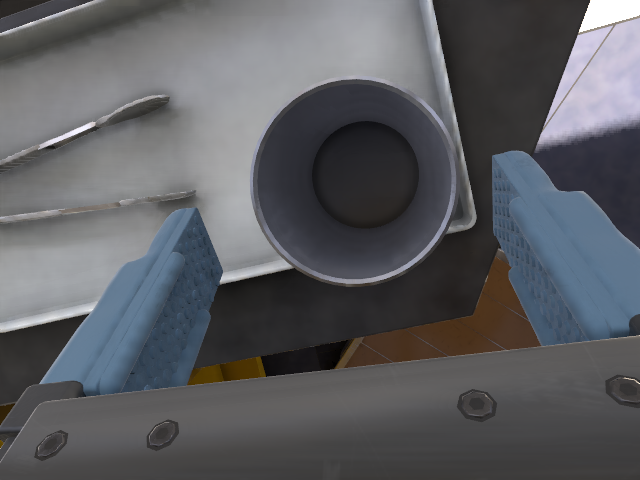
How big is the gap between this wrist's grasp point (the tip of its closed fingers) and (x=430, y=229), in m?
0.05

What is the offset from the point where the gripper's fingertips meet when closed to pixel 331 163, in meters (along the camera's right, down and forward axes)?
(0.000, -0.046, 0.166)

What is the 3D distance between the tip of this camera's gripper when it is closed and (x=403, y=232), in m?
0.10

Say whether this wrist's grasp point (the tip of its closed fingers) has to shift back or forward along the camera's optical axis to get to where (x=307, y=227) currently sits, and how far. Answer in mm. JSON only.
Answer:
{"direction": "forward", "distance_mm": 89}

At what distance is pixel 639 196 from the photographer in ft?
3.76

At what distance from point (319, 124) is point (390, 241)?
2.92 inches

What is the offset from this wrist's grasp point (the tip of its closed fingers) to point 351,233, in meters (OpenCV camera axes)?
(0.012, 0.003, 0.142)

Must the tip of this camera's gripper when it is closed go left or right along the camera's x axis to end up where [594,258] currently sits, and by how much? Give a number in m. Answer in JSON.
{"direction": "right", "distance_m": 0.045}

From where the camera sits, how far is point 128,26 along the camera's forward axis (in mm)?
326

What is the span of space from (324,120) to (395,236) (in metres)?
0.07

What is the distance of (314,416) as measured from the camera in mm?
62

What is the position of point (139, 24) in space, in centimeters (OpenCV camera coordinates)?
(-12.9, -15.3, 32.5)

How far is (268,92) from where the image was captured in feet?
1.05

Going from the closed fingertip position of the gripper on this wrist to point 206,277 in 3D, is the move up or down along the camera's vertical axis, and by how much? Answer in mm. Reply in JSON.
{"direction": "down", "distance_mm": 20}

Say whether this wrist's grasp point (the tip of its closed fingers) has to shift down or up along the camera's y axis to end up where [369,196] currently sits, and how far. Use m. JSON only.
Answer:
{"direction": "up", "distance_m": 0.023}

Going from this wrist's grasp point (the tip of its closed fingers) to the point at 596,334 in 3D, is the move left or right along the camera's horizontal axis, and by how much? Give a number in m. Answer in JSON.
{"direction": "right", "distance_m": 0.039}

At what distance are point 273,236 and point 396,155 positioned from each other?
16.0 centimetres

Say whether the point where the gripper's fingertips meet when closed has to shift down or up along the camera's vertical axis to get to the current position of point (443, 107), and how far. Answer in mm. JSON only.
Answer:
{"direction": "up", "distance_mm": 79}

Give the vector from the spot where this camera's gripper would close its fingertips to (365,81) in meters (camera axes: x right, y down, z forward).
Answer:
(0.008, -0.051, 0.014)

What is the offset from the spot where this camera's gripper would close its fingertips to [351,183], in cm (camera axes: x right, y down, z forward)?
(1.4, -3.2, 16.7)
